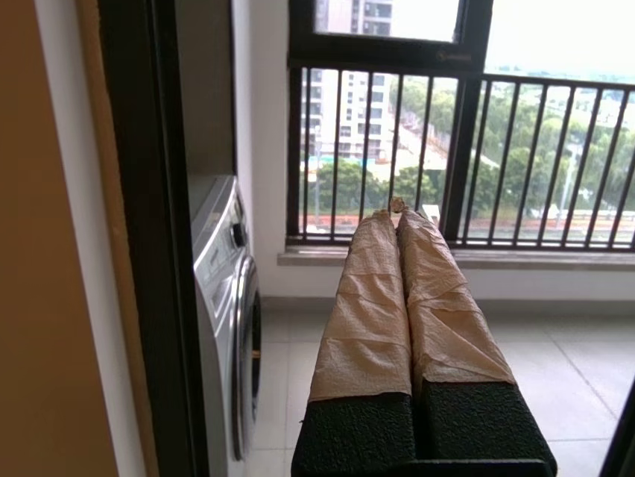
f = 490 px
Ranking the spot at <63, 357> and the spot at <403, 179> by depth, the farther comes out as the spot at <403, 179>.
The spot at <93, 328> sits 0.40m from the camera.
Along the camera's viewing axis, the spot at <449, 79> is 1.75m out.
Seen from the camera, the spot at <461, 67> lies at a depth of 1.71m.
